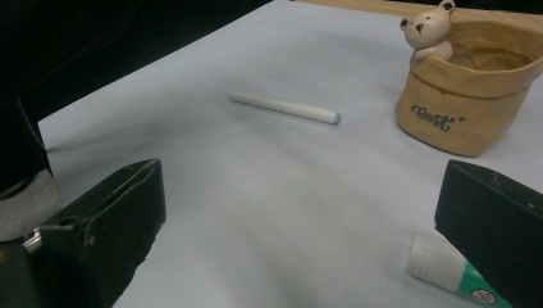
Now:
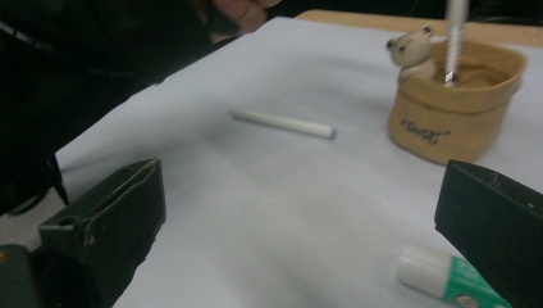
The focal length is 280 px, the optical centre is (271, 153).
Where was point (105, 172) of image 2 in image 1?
[95, 155]
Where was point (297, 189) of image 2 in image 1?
[300, 175]
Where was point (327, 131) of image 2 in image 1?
[331, 116]
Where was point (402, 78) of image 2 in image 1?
[416, 60]
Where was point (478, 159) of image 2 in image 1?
[491, 148]
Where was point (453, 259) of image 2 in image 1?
hidden
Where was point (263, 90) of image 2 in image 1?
[263, 73]
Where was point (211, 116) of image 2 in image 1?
[209, 98]
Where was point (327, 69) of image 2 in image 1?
[330, 53]
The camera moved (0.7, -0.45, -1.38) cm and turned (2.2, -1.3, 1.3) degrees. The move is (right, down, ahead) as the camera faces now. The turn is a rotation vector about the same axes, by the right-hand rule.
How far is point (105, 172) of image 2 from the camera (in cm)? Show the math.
Match in image 1: (95, 155)
Lens distortion: small
Corrected for the turn = (95, 155) rotated by (-2.2, 1.3, -1.3) degrees = (104, 170)
Disparity in y = 170 - 172 = -2 px, too small to triangulate
Depth by eye ≈ 34.8 cm
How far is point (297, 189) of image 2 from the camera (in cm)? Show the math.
Match in image 1: (300, 175)
Lens distortion: small
Corrected for the turn = (300, 175) rotated by (-2.2, 1.3, -1.3) degrees = (307, 185)
Disparity in x = 307 - 297 = 10 px
Pixels from centre = 307 - 271 = 36 px
Depth = (focal length × move right - pixels from centre × move ahead) / disparity = (280 × 0.7 - 36 × (-1.38)) / 10 = (196 - (-49.68)) / 10 = 245.68 / 10 = 24.6 cm
